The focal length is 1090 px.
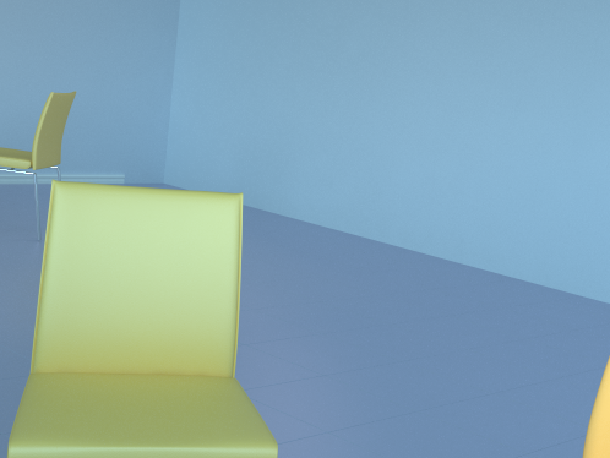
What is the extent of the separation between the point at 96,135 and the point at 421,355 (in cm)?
424

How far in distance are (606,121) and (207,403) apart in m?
3.57

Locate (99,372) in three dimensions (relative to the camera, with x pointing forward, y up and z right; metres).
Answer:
(2.00, -0.25, -0.36)

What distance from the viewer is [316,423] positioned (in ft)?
9.73

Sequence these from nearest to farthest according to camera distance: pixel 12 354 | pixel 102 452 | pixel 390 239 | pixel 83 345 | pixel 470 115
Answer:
pixel 102 452 < pixel 83 345 < pixel 12 354 < pixel 470 115 < pixel 390 239

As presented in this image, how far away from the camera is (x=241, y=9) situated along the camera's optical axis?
7.13 meters

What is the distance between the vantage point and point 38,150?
517 cm

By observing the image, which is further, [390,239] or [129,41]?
[129,41]

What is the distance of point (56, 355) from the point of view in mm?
1966

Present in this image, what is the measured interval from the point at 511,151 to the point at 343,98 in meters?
1.32

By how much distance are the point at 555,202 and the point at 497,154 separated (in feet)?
1.43

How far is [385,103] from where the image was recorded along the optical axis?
6098 mm

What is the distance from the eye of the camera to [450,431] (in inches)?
118

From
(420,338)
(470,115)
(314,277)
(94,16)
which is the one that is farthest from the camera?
(94,16)

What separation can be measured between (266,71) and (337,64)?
27.2 inches

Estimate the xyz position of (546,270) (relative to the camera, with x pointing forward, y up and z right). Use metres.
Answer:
(5.25, -0.20, 1.18)

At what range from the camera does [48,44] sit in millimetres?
7078

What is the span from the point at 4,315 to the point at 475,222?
2627 millimetres

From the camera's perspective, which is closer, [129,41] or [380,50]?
[380,50]

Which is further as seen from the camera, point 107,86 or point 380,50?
point 107,86

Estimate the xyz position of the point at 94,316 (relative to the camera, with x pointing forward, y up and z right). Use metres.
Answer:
(1.98, -0.15, -0.37)

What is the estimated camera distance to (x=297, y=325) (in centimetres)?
404

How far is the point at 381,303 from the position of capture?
454 centimetres
